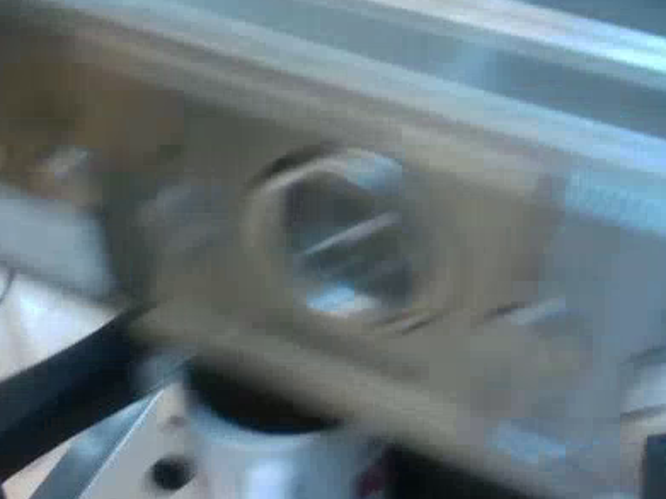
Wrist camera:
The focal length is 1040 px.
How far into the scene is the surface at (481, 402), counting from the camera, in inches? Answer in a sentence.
From the viewpoint of this photo, the surface at (481, 402) is 9.1 in away.
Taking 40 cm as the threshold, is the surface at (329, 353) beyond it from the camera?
no
